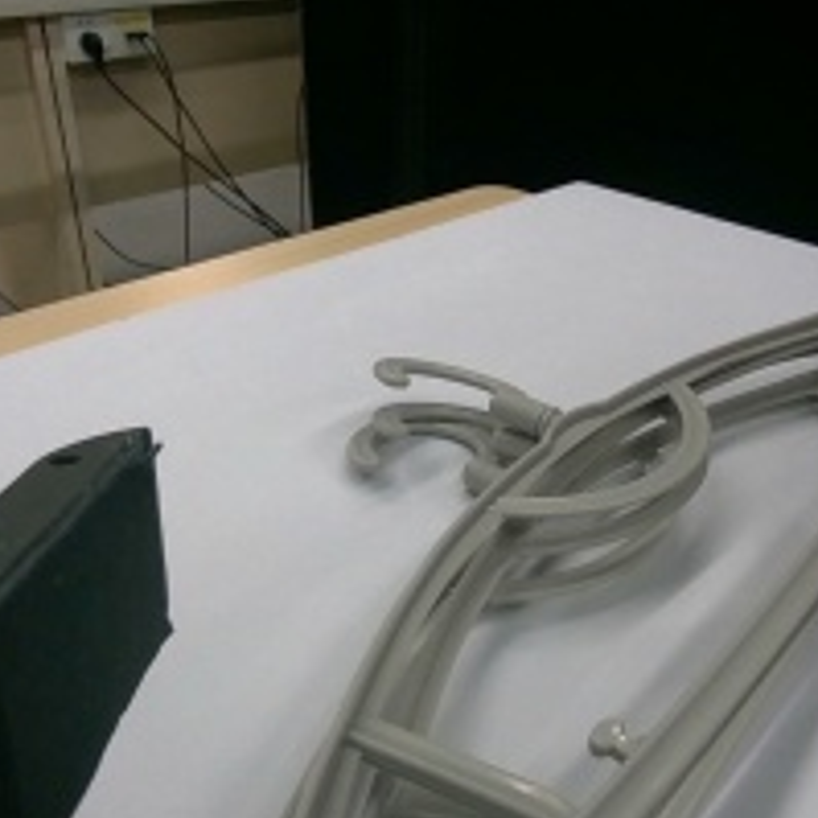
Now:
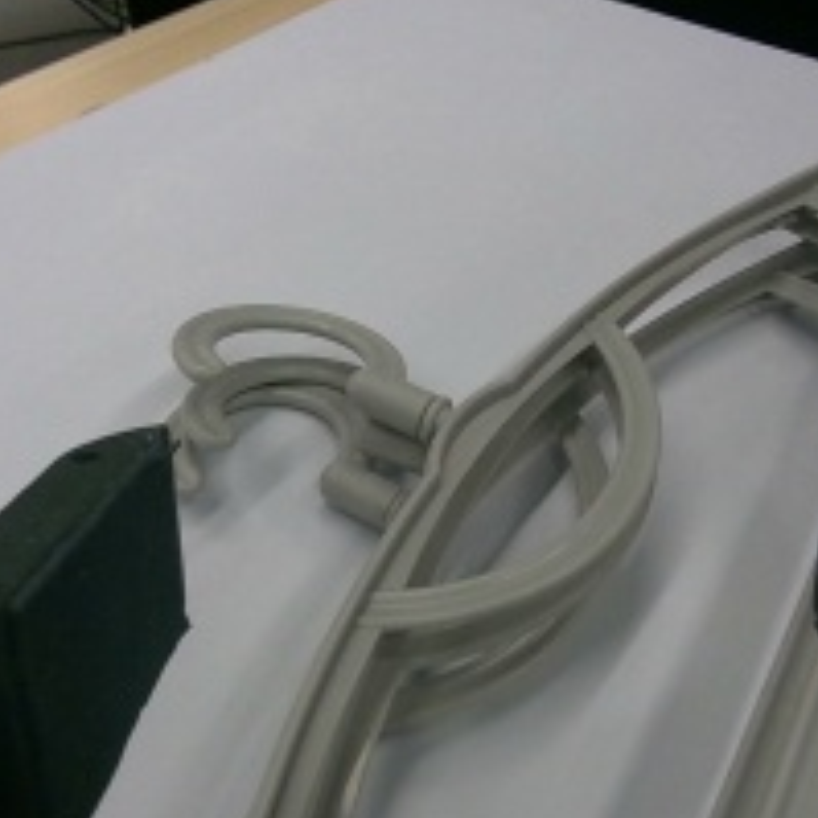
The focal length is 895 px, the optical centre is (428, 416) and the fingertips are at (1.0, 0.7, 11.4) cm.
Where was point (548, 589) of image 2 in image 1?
[619, 509]
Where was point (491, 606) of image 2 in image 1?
[577, 510]
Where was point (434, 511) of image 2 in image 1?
[544, 464]
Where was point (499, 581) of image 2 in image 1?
[584, 499]
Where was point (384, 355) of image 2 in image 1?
[514, 391]
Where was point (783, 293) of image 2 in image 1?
out of view
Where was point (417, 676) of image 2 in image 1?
[521, 561]
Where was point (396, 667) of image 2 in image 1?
[508, 553]
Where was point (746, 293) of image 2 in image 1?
[797, 392]
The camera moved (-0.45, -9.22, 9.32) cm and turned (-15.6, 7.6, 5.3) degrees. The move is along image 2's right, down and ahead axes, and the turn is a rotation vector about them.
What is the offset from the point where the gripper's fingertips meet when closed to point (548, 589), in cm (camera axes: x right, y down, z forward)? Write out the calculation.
Match in image 1: (619, 509)
Lens distortion: small
With the camera's turn undone = (619, 509) rotated by (15.6, -7.6, -5.3) degrees = (495, 252)
Disparity in y = 252 - 589 = -337 px
Pixels from centre = 252 - 416 = -164 px
Depth = (focal length × move down - pixels from centre × move ahead) / disparity = (895 × (-9.22) - (-164) × 9.32) / (-337) = (-8251.9 - (-1528.48)) / (-337) = -6723.42 / (-337) = 20.0 cm
Right of the camera = (x - centre x) × depth / focal length = (548 - 428) × 20.0 / 895 = 2.7 cm
Down from the camera = (y - centre y) × depth / focal length = (589 - 416) × 20.0 / 895 = 3.9 cm
Offset = (right, down, depth) - fingertips = (2.7, 3.9, 20.0) - (1.0, 0.7, 11.4) = (1.7, 3.2, 8.6) cm
Would the fingertips close on that exact spot? no
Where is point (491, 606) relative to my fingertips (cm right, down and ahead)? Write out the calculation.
Match in image 1: (577, 510)
Lens distortion: small
With the camera's turn undone = (577, 510) rotated by (15.6, -7.6, -5.3) degrees = (454, 256)
Disparity in y = 256 - 606 = -350 px
Pixels from centre = 256 - 416 = -160 px
Depth = (focal length × move down - pixels from centre × move ahead) / disparity = (895 × (-9.22) - (-160) × 9.32) / (-350) = (-8251.9 - (-1491.2)) / (-350) = -6760.7 / (-350) = 19.3 cm
Right of the camera = (x - centre x) × depth / focal length = (491 - 428) × 19.3 / 895 = 1.4 cm
Down from the camera = (y - centre y) × depth / focal length = (606 - 416) × 19.3 / 895 = 4.1 cm
Offset = (right, down, depth) - fingertips = (1.4, 4.1, 19.3) - (1.0, 0.7, 11.4) = (0.4, 3.4, 7.9) cm
Would the fingertips close on that exact spot? no
